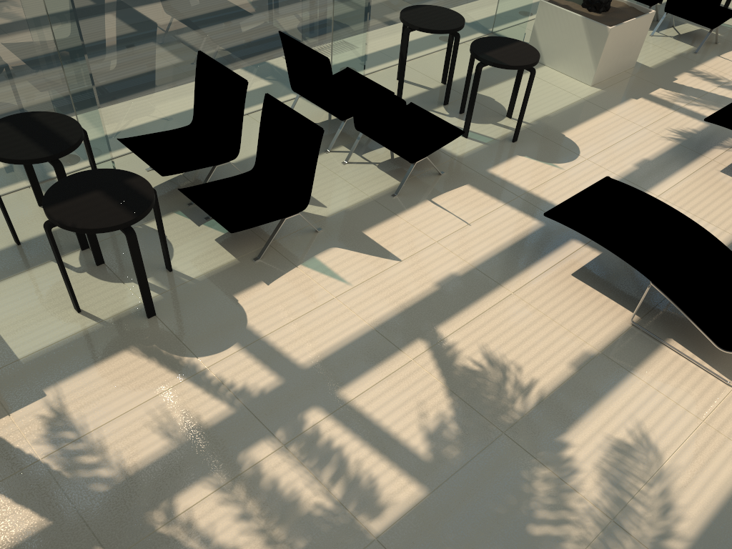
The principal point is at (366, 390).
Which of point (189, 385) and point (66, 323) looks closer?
point (189, 385)

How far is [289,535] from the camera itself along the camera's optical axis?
3.43 m

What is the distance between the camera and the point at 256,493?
358 centimetres

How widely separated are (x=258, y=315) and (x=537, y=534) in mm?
2424

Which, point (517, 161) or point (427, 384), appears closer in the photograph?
point (427, 384)

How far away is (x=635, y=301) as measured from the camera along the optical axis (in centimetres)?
495

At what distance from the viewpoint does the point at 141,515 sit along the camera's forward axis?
3436 millimetres

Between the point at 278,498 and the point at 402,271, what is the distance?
7.35 ft

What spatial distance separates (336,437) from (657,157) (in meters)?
4.94

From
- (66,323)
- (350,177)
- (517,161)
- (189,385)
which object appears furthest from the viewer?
(517,161)

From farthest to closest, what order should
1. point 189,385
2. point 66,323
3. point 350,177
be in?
point 350,177, point 66,323, point 189,385

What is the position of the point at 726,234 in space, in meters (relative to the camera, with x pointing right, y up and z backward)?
(3.27, 1.42, -5.66)

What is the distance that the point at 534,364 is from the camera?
4408 millimetres

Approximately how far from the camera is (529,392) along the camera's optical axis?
424cm

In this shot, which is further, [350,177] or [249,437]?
[350,177]

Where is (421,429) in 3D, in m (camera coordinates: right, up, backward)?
(0.35, -0.25, -3.97)

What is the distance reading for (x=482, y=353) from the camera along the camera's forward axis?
4.44 metres

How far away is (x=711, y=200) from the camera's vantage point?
19.7 feet

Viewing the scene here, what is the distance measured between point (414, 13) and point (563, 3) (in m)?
2.26

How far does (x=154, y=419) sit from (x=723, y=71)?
8.47m

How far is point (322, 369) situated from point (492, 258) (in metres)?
1.90

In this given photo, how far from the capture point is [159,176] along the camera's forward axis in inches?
219

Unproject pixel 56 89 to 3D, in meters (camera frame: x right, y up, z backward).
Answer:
(-2.49, 2.41, -5.00)
